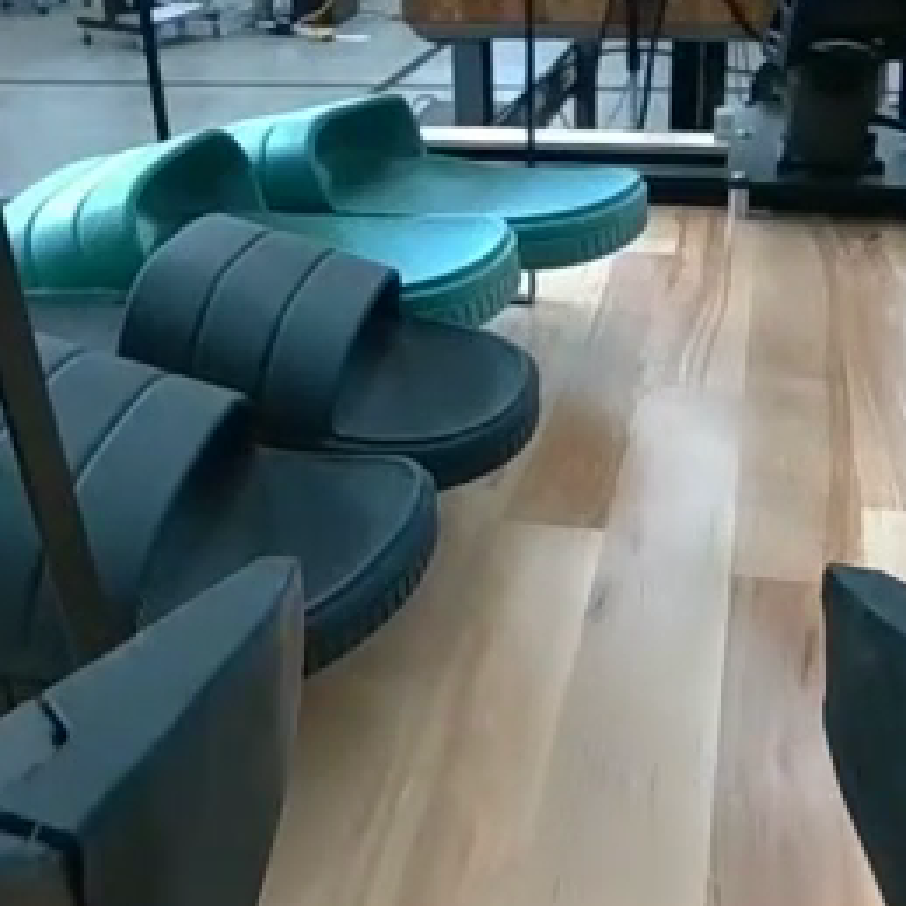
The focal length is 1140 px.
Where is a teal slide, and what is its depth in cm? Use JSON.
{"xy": [348, 166], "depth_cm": 52.4}
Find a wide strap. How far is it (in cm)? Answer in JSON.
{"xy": [253, 302], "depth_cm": 33.8}
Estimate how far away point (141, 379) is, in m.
0.289
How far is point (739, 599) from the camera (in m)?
0.365
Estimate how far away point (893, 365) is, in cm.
51.0
